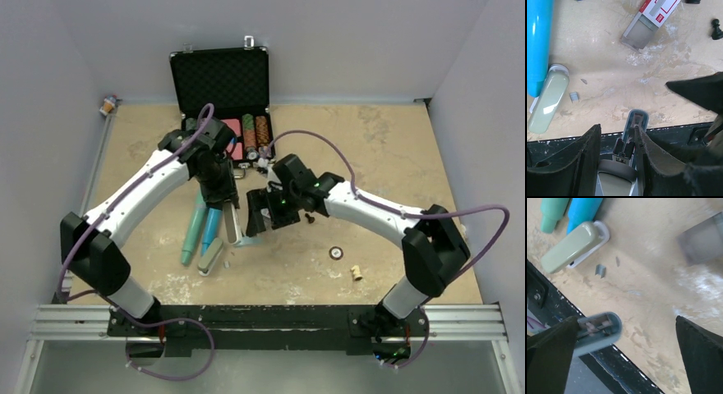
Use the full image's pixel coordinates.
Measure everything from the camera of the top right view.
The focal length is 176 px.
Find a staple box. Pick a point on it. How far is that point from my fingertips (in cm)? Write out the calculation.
Where the fingertips would meet: pixel (618, 128), depth ~ 14.8 cm
Staple box: pixel (651, 20), depth ~ 25.0 cm
Ahead = object depth - fingertip depth = 25.0 - 14.8 = 10.2 cm
Right of the fingertips ~ 4.3 cm
Down from the fingertips ~ -13.8 cm
Distance = sqrt(ahead**2 + right**2 + down**2) = sqrt(10.2**2 + 4.3**2 + (-13.8)**2) = 17.7 cm
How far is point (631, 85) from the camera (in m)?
0.334
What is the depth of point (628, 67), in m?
0.307
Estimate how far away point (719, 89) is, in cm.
19.6
